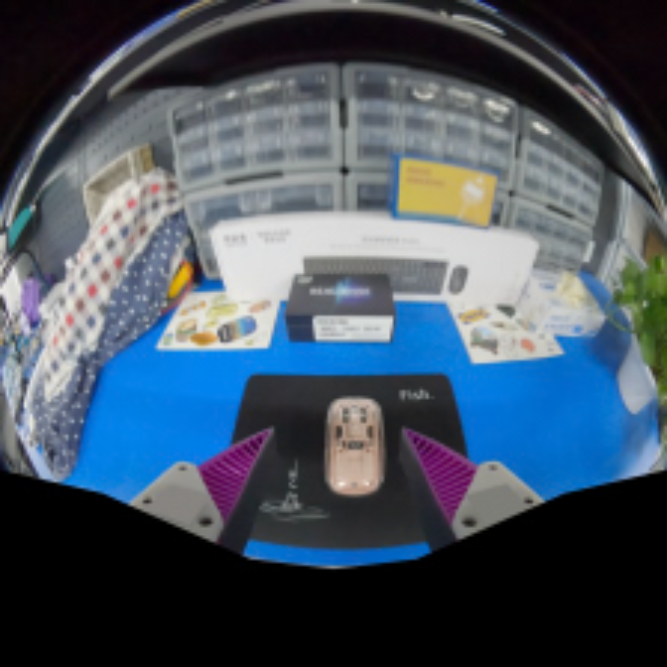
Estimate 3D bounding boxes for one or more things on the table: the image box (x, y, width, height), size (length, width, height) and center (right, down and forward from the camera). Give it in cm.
- small black box: [286, 274, 110, 68]; [14.3, 8.8, 5.6]; [1.1, -3.3, 37.6] cm

